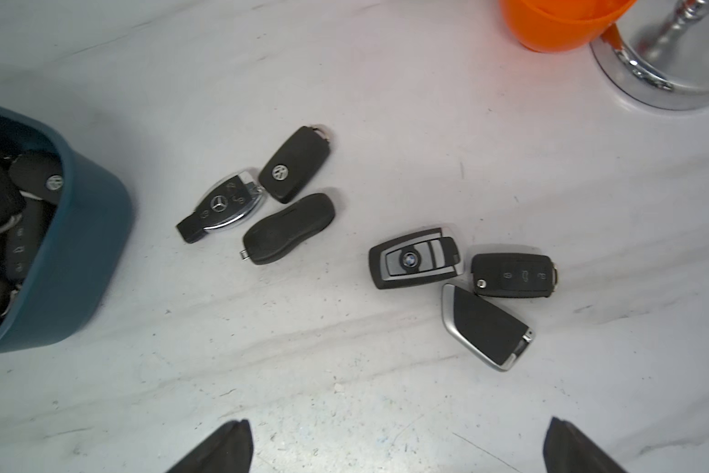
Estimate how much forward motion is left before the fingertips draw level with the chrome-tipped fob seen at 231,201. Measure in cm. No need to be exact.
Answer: Approximately 19 cm
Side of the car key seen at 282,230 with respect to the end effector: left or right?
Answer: Left
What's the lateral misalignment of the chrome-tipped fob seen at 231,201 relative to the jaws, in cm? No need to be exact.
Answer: Left by 14 cm
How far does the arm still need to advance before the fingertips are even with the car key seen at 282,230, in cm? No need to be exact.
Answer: Approximately 17 cm
